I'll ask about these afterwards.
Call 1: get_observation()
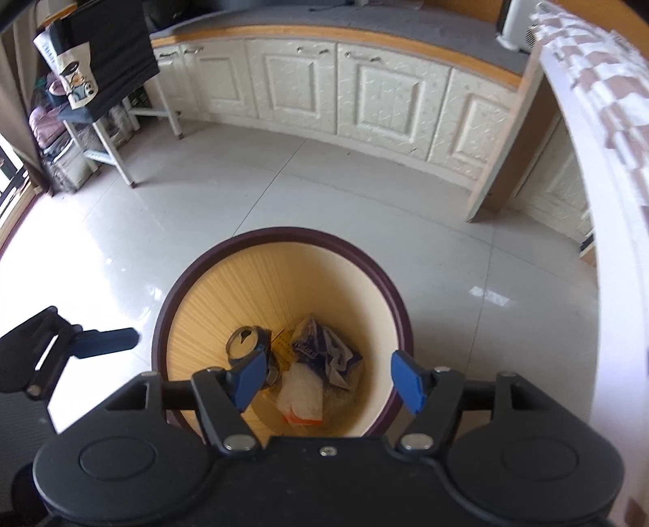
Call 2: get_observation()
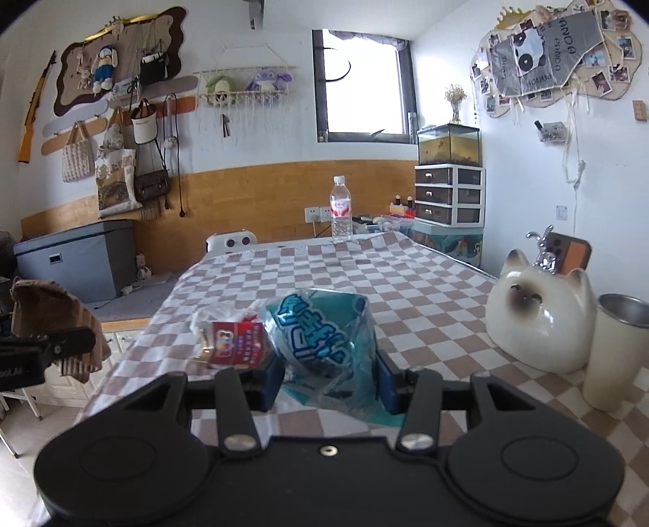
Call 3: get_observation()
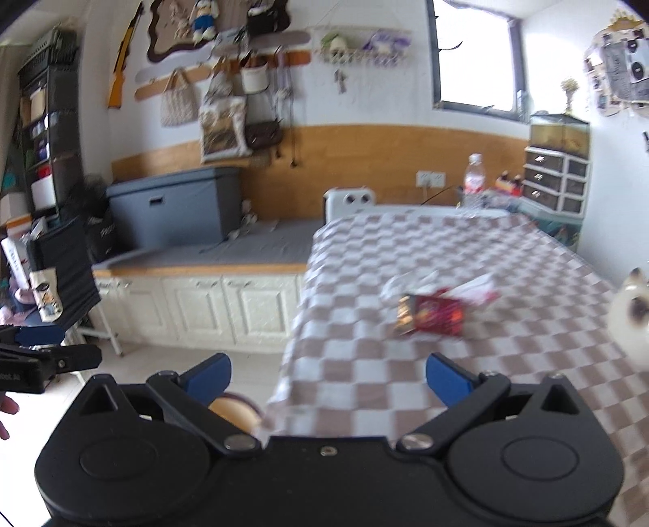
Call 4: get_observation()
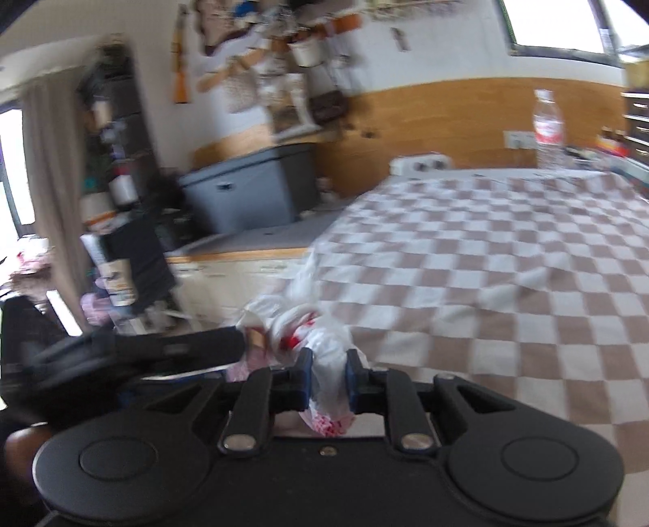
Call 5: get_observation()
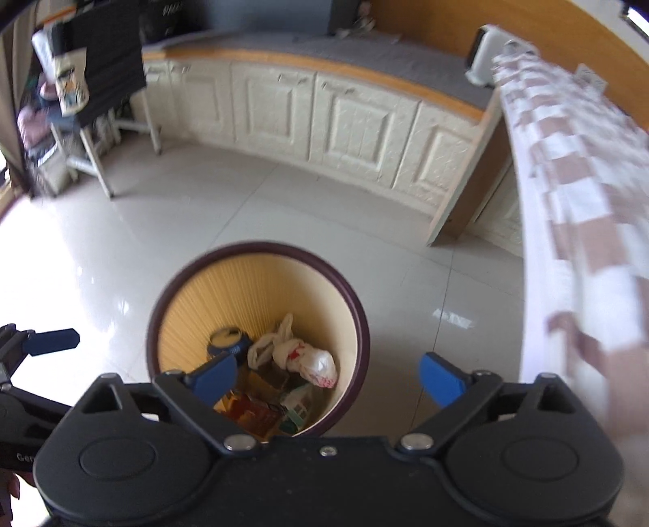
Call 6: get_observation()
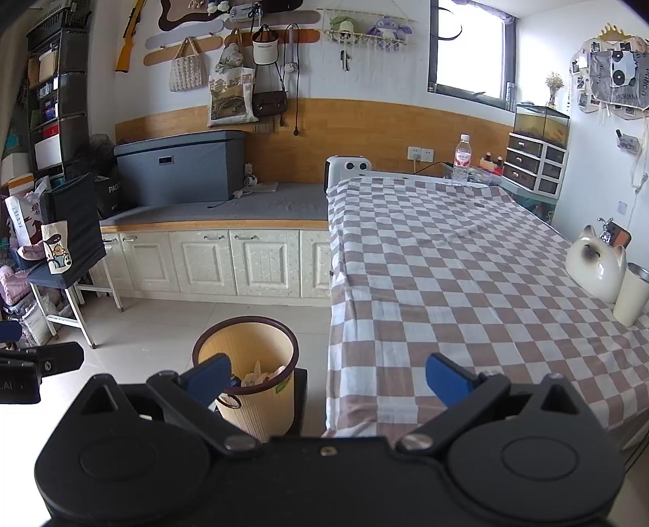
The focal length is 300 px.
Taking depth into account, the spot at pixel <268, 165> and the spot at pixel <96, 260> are 115.9 centimeters apart.
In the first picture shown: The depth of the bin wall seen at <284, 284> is 38.9 centimeters.
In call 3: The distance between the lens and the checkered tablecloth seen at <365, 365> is 34.7 centimeters.
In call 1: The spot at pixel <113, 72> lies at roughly 65.9 centimeters from the camera.
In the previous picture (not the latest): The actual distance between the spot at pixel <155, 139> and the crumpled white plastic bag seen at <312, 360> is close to 132.6 centimeters.
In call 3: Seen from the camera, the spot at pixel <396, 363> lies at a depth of 34.8 centimeters.
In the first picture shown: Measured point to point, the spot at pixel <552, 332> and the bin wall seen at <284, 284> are 85.3 centimeters apart.
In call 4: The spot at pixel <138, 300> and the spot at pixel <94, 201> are 101.4 centimeters apart.
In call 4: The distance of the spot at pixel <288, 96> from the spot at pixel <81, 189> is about 158.2 centimeters.
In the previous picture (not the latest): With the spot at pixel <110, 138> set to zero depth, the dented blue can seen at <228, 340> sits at -74.5 centimeters.
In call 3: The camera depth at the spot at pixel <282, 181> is 163.9 centimeters.
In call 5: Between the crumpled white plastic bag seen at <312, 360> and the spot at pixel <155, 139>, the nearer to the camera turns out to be the crumpled white plastic bag seen at <312, 360>.
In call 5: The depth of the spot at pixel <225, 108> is 103.9 centimeters.
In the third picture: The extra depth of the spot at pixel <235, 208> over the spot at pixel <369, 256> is 90.4 centimeters.
